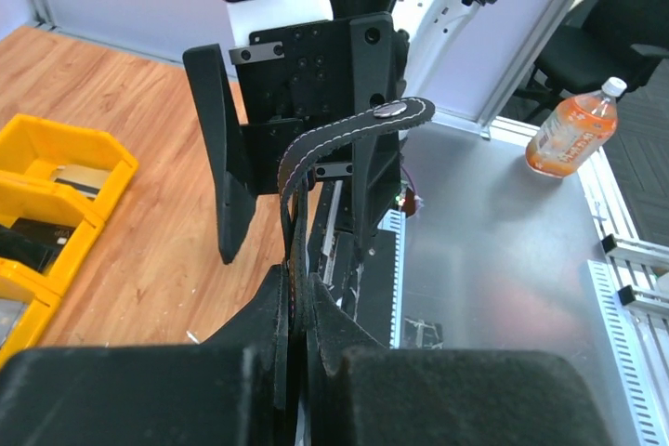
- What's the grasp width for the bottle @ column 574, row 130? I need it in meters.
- 0.107 m wide.
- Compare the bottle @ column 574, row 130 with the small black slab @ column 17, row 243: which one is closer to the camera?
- Pretty sure it's the small black slab.
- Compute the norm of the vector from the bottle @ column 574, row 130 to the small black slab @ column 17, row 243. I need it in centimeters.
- Roughly 92.8 cm.
